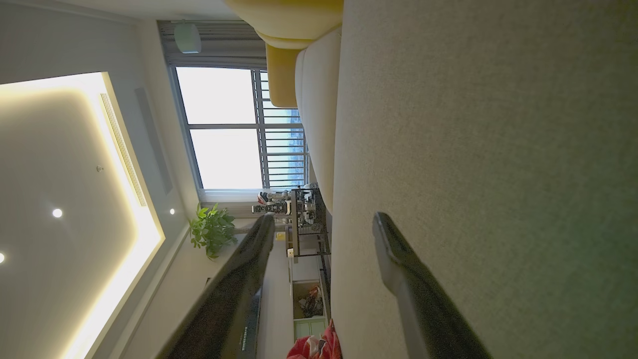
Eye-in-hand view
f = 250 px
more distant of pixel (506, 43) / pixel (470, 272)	pixel (470, 272)
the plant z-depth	3.7 m
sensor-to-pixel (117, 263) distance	2.6 m
